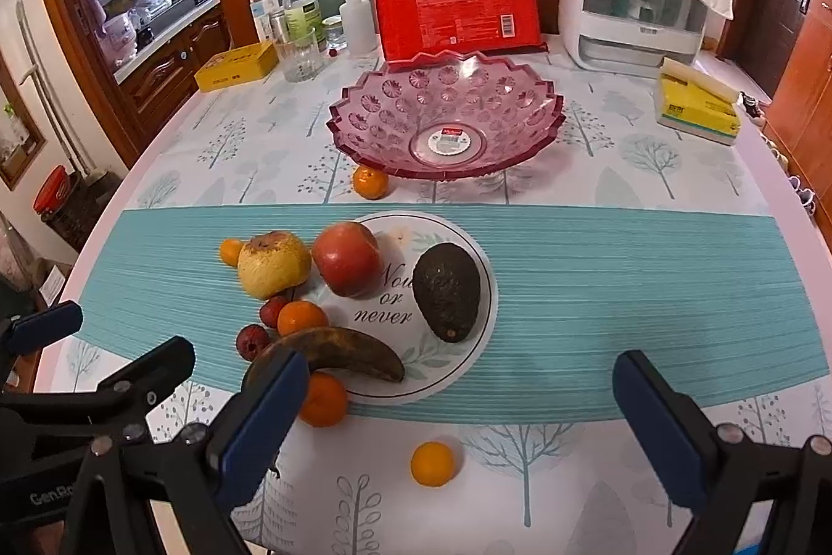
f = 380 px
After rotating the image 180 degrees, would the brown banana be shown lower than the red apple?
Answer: No
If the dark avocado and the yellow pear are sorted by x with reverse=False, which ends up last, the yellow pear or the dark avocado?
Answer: The dark avocado
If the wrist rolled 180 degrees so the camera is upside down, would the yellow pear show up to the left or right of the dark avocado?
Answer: Right
